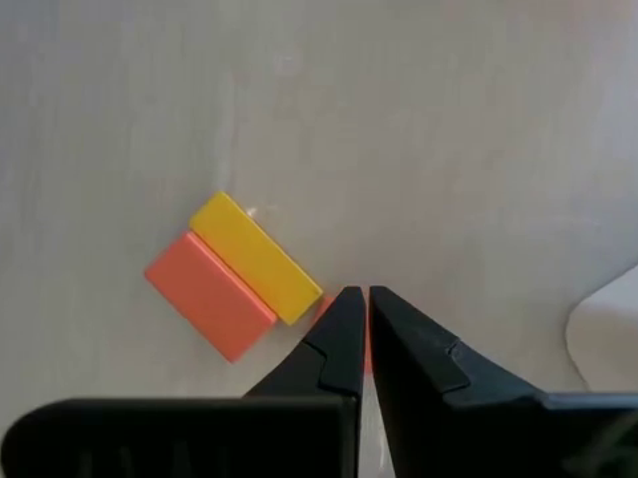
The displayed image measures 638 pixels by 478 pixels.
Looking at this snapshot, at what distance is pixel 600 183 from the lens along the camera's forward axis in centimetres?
24.3

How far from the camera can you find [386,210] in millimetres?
238

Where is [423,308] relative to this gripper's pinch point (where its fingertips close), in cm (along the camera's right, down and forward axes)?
(4.3, 2.1, 12.9)

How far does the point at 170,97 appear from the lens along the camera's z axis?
0.237m

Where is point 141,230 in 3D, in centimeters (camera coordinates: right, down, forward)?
(-9.5, -0.5, 23.5)

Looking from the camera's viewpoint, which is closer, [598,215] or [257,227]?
[257,227]

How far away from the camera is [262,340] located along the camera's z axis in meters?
0.234

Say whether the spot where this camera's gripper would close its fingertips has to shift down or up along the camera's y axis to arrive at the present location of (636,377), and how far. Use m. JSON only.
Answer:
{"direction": "down", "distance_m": 0.042}

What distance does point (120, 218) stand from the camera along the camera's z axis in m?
0.234

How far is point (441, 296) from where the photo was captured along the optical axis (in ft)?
0.780

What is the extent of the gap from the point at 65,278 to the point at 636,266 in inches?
12.49

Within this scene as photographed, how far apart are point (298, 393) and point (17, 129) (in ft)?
0.818

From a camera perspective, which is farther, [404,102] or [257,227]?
[404,102]

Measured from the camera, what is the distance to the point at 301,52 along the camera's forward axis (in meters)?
0.240

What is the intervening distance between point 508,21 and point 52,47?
25.5 centimetres

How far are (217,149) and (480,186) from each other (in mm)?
147

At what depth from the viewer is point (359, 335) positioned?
8.0 centimetres

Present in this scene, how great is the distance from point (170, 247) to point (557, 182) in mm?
213

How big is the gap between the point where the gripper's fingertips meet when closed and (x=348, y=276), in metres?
0.128

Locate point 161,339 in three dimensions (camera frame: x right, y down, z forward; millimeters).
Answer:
(-84, 53, 233)

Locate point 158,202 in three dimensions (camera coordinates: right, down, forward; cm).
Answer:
(-8.6, -2.0, 23.5)

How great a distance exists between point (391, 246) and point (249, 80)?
120mm

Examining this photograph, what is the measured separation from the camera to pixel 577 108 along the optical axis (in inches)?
9.58

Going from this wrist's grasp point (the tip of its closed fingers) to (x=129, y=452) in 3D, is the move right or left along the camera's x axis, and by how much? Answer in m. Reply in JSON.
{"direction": "left", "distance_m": 0.030}
